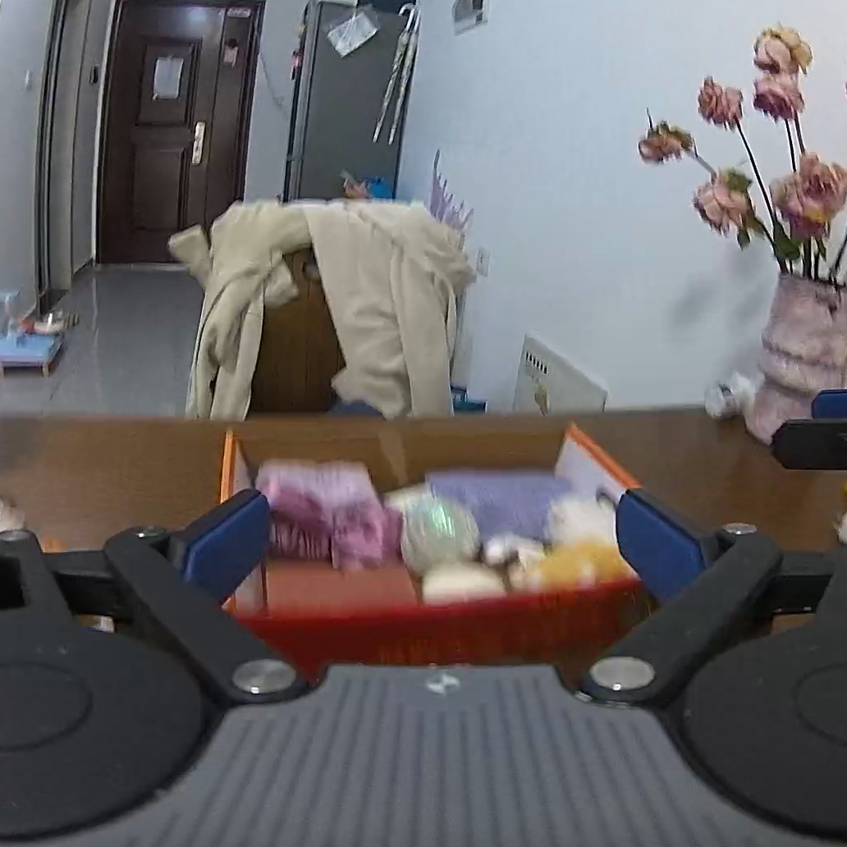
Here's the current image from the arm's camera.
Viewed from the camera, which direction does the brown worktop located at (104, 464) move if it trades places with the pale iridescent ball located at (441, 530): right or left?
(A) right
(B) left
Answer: (A) right
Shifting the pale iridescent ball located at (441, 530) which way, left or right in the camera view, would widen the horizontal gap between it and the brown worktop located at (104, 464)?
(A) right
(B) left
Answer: (A) right
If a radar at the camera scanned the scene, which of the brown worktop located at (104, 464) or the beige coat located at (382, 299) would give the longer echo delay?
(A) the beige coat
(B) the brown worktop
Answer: (A) the beige coat
